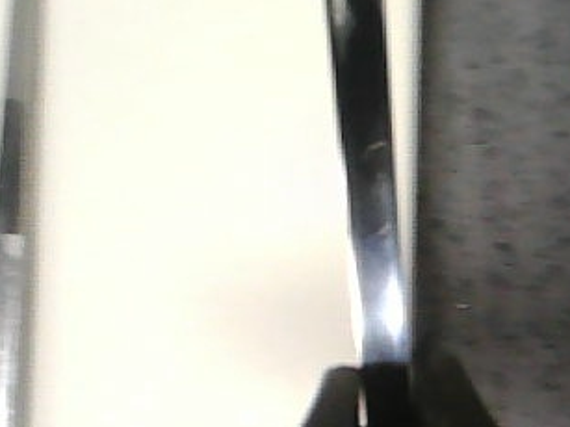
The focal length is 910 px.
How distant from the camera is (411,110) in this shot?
0.217 m

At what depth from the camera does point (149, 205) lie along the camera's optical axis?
9.53 inches

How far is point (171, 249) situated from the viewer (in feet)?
0.785

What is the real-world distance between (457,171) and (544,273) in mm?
33

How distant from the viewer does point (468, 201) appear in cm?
22.2

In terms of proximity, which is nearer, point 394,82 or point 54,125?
point 394,82

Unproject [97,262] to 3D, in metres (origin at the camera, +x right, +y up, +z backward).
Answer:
(-0.048, -0.013, -0.244)

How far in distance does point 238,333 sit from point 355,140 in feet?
0.469

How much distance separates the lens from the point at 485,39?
224 mm

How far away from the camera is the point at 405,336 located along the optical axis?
4.22 inches

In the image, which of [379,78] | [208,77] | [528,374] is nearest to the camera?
[379,78]

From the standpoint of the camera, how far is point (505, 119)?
0.221m

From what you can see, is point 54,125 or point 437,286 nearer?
point 437,286

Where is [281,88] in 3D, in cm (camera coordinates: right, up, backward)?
(-0.1, 3.2, -23.5)

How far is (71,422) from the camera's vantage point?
0.242 m

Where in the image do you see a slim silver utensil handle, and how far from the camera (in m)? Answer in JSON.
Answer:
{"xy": [362, 93], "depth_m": 0.094}

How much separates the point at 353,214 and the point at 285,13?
0.476 ft

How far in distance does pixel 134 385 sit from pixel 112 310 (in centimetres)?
2.0
